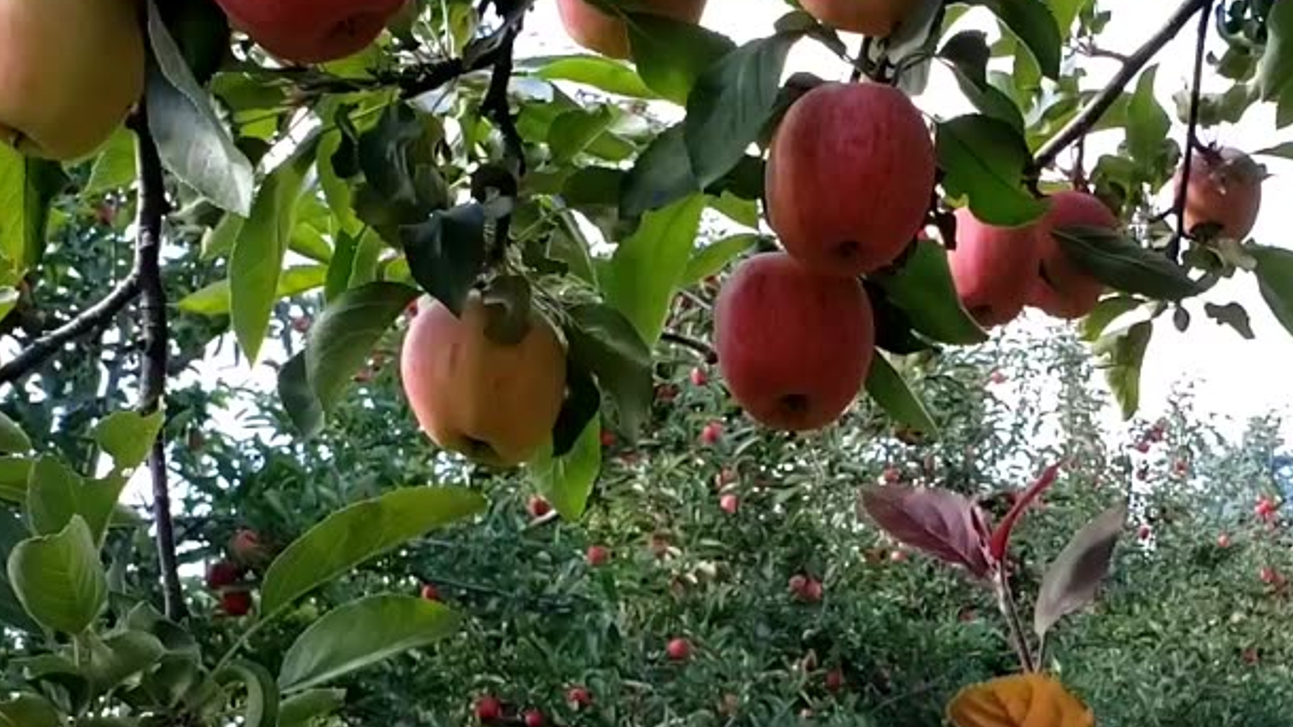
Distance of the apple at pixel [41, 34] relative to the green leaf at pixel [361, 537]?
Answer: 19 centimeters.
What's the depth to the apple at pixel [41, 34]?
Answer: 74 centimeters.
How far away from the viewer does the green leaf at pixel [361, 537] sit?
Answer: 79 centimeters.
